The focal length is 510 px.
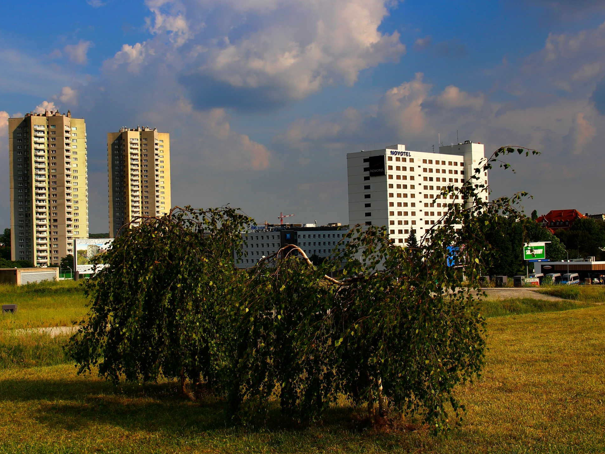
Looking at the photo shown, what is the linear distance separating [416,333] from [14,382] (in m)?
9.91

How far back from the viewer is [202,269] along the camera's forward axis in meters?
8.94

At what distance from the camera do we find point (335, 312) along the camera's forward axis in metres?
7.11

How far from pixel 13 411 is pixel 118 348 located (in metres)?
2.29

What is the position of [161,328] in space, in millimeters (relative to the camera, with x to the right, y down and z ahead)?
(-2523, 1809, 8935)

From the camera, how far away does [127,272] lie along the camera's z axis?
881cm

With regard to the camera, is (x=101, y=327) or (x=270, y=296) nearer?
(x=270, y=296)

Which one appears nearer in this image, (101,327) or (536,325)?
(101,327)

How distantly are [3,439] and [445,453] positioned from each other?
6227mm

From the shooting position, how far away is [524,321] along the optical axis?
828 inches

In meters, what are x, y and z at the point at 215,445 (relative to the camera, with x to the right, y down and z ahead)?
(-1.21, 3.04, 7.01)

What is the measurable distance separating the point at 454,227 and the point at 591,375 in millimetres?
5815

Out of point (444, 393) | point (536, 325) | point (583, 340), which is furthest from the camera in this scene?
point (536, 325)

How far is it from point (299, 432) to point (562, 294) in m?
29.0

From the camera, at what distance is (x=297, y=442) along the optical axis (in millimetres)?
7000

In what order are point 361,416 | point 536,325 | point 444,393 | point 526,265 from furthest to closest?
point 526,265, point 536,325, point 361,416, point 444,393

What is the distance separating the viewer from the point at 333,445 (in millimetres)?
6871

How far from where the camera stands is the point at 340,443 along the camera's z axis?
6.91 metres

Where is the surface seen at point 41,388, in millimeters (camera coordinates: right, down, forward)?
(-5655, 3496, 10732)

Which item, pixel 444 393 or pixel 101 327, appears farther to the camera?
pixel 101 327

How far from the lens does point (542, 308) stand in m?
27.0

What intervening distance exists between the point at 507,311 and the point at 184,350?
70.9ft

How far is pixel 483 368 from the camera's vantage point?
11730mm
